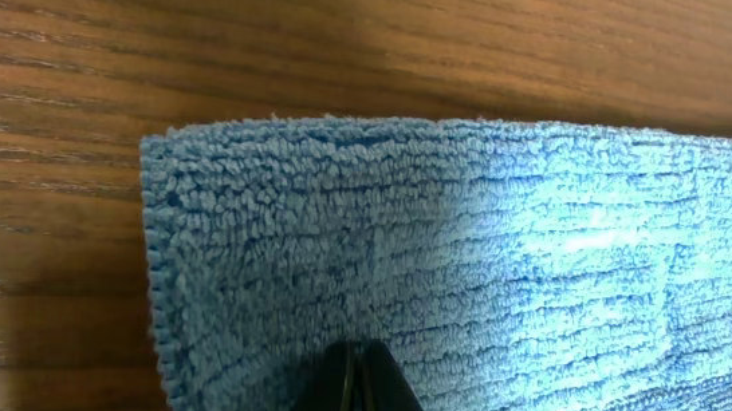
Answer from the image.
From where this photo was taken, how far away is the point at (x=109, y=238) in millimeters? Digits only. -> 83
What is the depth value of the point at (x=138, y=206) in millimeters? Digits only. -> 86
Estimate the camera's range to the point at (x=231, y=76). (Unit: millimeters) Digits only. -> 96
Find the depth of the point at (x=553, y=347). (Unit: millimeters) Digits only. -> 115
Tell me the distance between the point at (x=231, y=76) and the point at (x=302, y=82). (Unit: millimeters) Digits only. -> 17
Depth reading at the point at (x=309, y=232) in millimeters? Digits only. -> 90
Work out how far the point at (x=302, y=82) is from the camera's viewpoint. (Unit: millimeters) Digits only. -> 104
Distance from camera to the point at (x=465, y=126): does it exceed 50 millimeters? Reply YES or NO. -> YES
